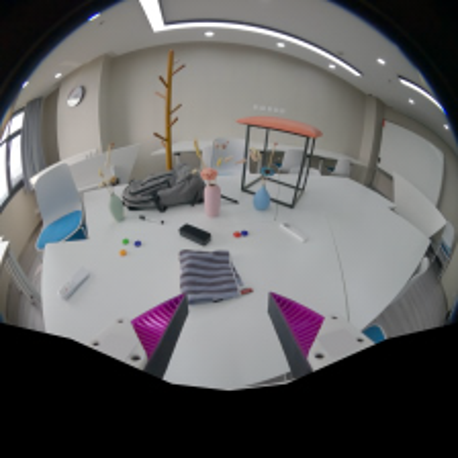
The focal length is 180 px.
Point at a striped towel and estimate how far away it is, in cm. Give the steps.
Location: (205, 275)
Endpoints: (180, 277), (238, 277)
Span in pixels = 238 − 180 = 58 px
Real span ≈ 17.6 cm
Depth = focal length × real span ÷ span in pixels = 180 × 17.6 ÷ 58 = 54.6 cm
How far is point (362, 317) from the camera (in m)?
0.406
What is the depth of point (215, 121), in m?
2.475
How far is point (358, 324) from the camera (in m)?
0.391
